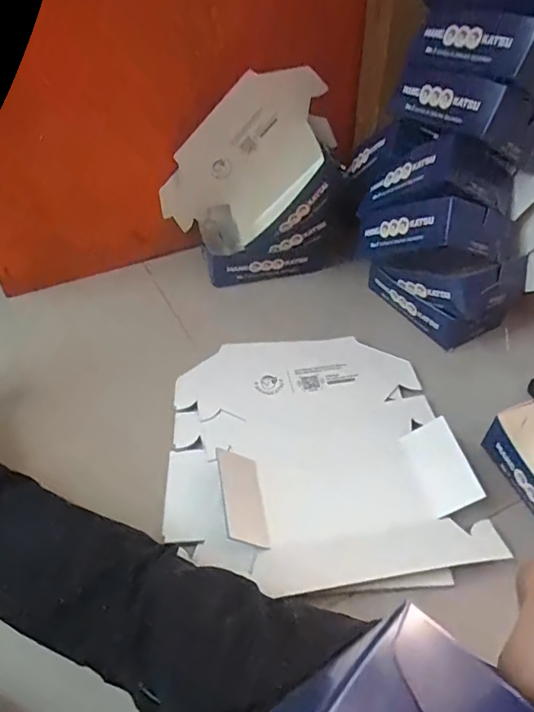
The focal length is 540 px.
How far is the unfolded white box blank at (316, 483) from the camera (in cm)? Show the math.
Edges: (163, 541), (504, 543)
Real size ≈ 40.0 cm
Size in pixels = √((504 − 163)² + (543 − 541)²) = 341 px
Depth = focal length × real size / size in pixels = 540 × 40.0 / 341 = 63.3 cm
